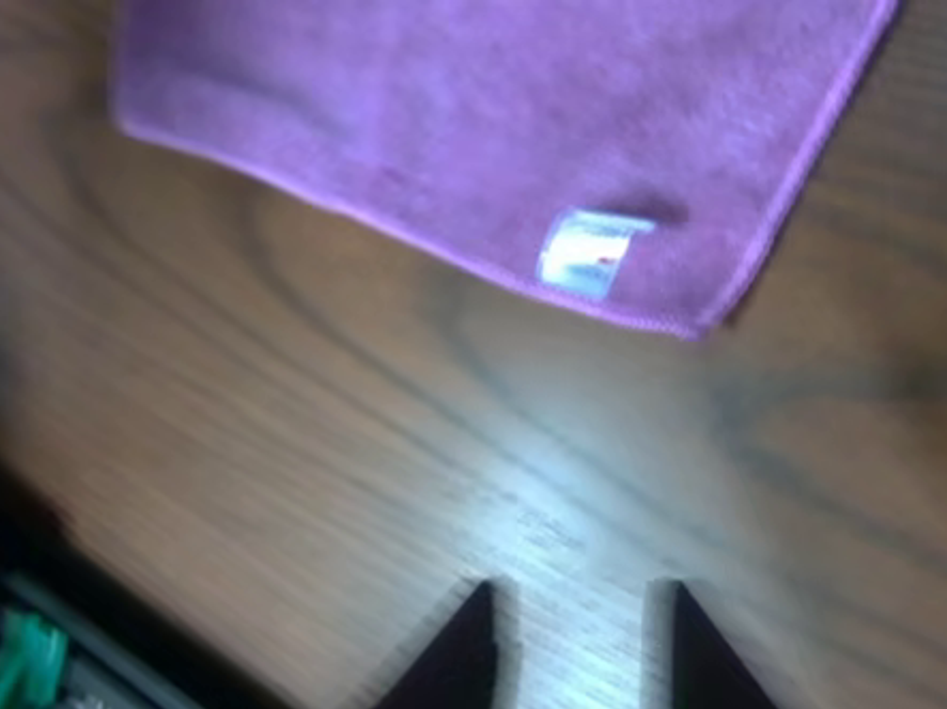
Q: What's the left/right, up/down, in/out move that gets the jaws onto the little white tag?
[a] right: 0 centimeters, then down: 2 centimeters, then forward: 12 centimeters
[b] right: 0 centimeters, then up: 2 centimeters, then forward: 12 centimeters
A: b
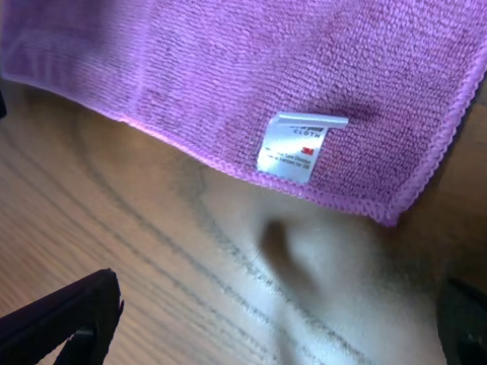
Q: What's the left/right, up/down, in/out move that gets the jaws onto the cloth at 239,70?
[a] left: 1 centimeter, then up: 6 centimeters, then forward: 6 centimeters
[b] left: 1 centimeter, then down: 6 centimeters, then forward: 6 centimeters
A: a
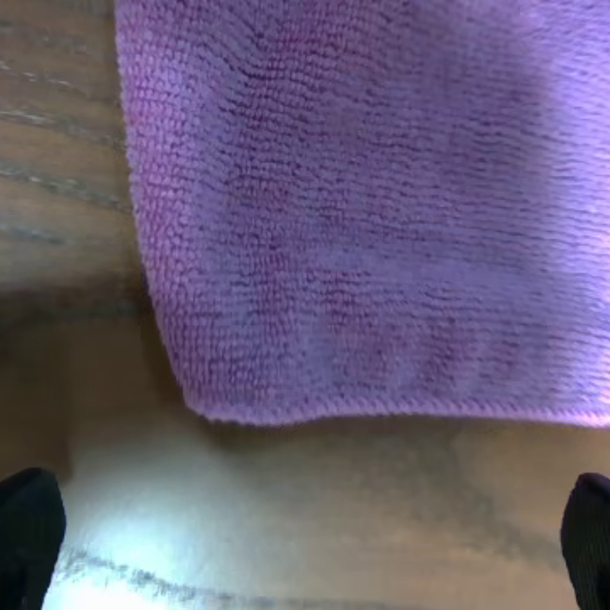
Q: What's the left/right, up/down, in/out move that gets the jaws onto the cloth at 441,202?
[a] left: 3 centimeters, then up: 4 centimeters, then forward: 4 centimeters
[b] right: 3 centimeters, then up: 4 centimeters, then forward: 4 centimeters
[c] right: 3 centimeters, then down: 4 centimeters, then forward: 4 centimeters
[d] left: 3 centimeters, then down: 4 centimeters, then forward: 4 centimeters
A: b
